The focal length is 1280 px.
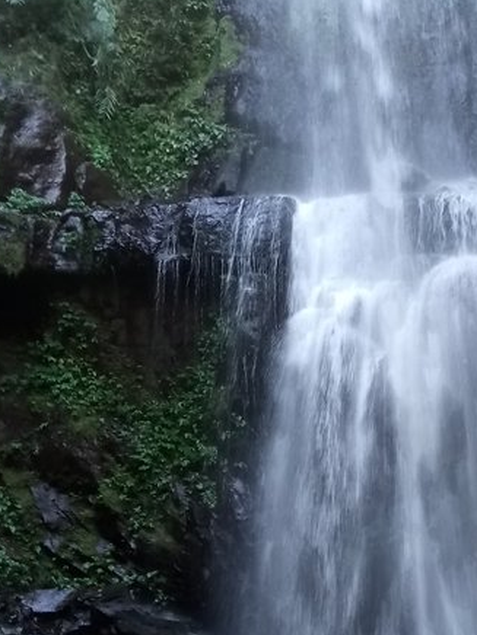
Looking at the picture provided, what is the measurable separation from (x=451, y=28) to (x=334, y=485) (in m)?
8.83

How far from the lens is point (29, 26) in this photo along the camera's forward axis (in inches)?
686

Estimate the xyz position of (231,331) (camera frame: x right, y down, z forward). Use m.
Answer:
(-0.08, 0.17, 15.04)

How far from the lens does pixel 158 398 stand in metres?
15.3

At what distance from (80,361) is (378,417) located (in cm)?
364

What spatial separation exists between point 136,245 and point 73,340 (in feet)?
4.43

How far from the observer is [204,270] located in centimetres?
1509

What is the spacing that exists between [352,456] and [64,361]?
3.64 meters

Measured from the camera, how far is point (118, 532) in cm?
1426

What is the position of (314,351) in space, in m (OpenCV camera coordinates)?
(0.86, 0.39, 14.59)

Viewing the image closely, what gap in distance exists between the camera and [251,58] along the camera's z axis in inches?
761

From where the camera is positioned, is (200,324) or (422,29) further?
(422,29)

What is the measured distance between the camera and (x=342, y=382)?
14.3m

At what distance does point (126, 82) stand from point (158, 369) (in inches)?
201

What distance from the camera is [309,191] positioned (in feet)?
58.7

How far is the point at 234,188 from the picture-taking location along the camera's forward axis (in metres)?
17.6

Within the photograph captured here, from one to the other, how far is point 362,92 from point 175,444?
6912 mm

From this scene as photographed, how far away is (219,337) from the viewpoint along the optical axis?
597 inches

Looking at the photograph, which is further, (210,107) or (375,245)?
(210,107)

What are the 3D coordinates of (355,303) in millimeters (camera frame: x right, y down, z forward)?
(1334, -151, 14706)

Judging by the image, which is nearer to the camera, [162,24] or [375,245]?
[375,245]
